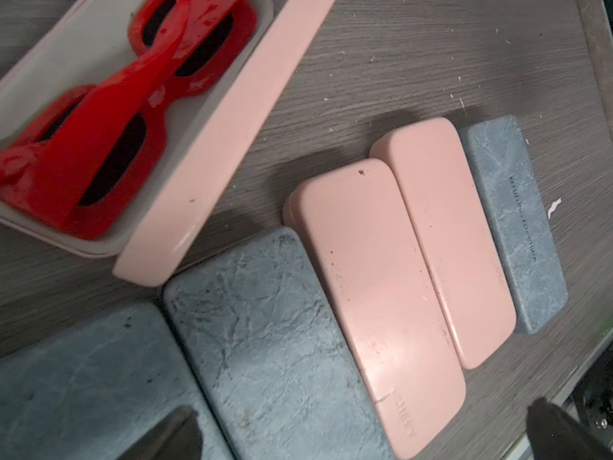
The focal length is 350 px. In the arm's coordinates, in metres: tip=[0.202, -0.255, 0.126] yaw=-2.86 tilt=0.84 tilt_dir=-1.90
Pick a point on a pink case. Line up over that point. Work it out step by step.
Pink case: at (421, 151)
Spot straight below the gripper: (267, 376)
Error right in the picture ≈ 0.098 m
Error up in the picture ≈ 0.124 m
Picture right, in the arm's axes = (cos(yaw), sin(yaw)) = (cos(-2.86), sin(-2.86)) = (-0.961, -0.278)
Picture up, in the arm's axes = (-sin(yaw), cos(yaw)) = (0.278, -0.961)
Move = error right · picture right + error up · picture up = 0.098 · (-0.961, -0.278) + 0.124 · (0.278, -0.961) = (-0.060, -0.146) m
New position = tip + move = (0.202, -0.255) + (-0.060, -0.146) = (0.142, -0.401) m
Distance to move = √((-0.060)² + (-0.146)²) = 0.158 m
Lined up before moving (within 0.02 m)? 0.158 ≥ 0.02, so no
